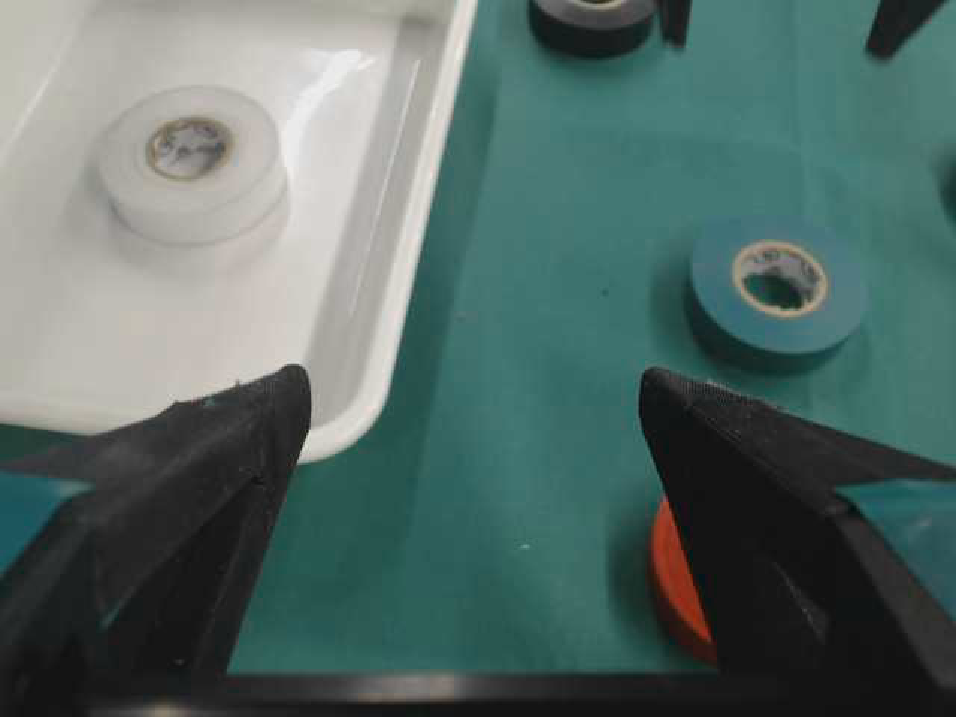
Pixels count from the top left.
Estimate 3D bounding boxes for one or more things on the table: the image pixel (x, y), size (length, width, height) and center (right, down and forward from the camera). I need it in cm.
- blue tape roll: [768, 295]; [6.9, 6.8, 1.9]; [12.1, -2.4, 39.2] cm

